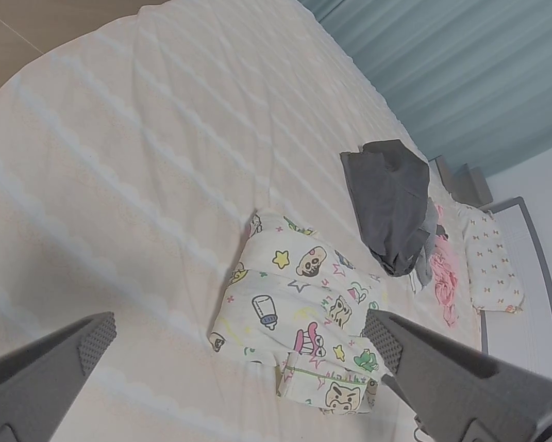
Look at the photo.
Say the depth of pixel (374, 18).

113.2 centimeters

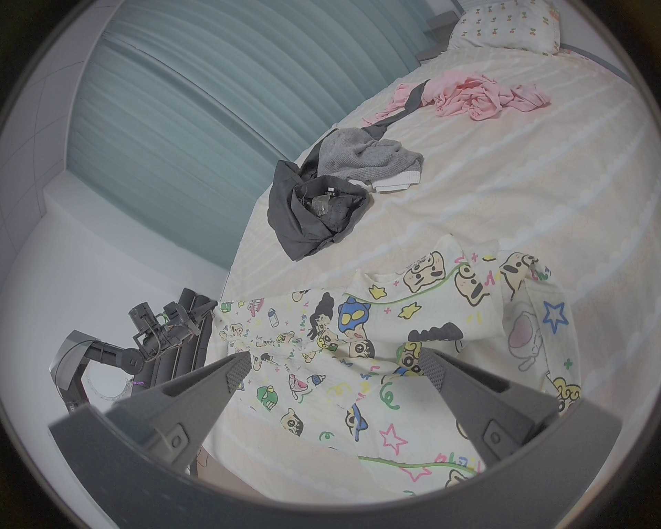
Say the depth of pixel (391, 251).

23.8 centimeters

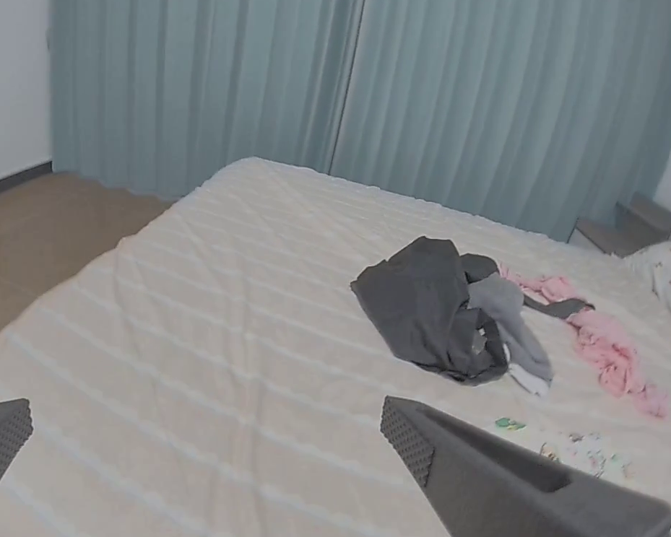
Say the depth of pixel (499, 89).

157.3 centimeters

